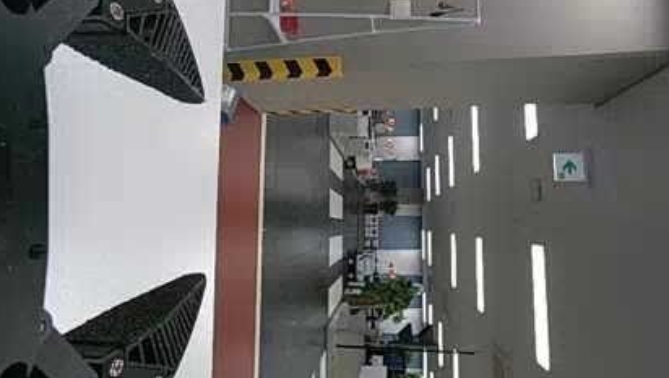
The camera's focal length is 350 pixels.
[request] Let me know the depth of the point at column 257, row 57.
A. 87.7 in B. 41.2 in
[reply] A
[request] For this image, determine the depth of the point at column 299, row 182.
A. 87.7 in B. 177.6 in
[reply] B
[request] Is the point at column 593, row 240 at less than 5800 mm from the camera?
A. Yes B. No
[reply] A
